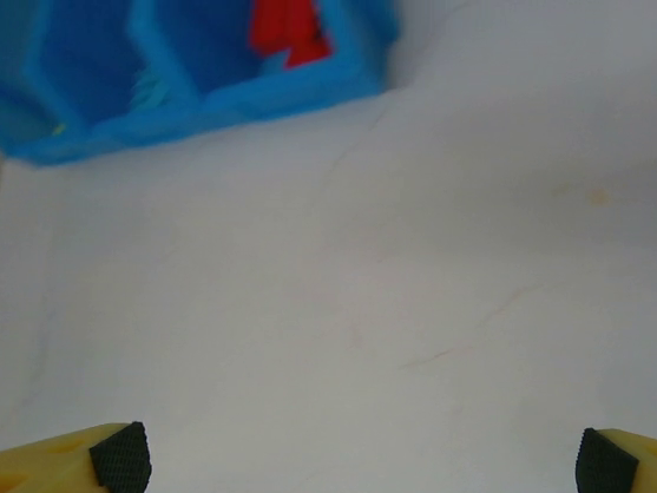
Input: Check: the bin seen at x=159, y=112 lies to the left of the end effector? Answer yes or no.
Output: yes
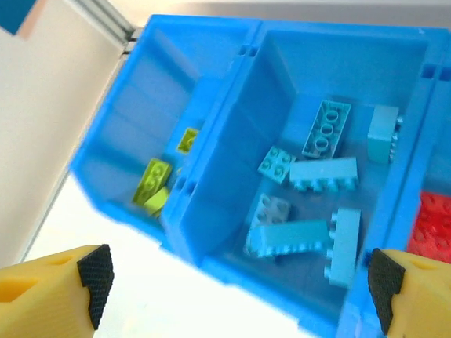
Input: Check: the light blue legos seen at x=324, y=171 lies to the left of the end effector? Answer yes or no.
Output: no
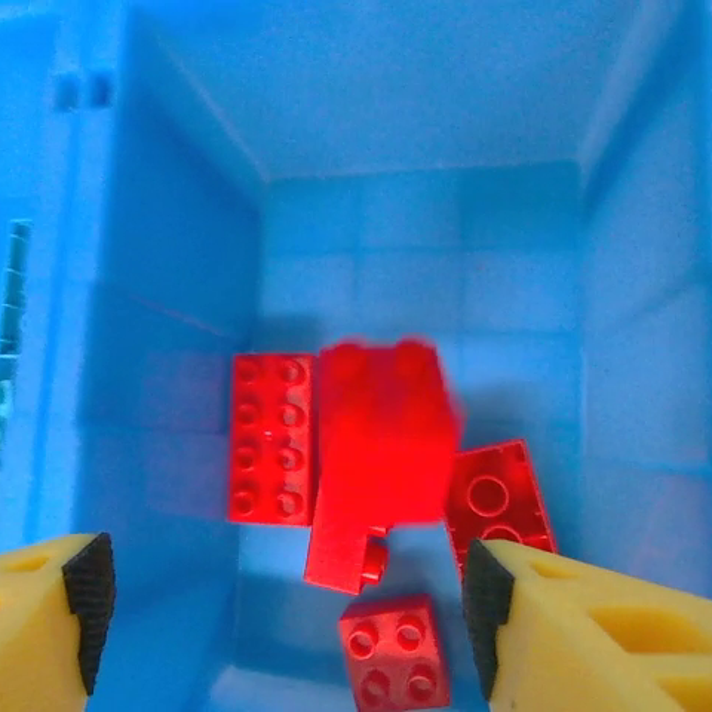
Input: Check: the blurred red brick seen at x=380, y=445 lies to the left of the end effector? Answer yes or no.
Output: no
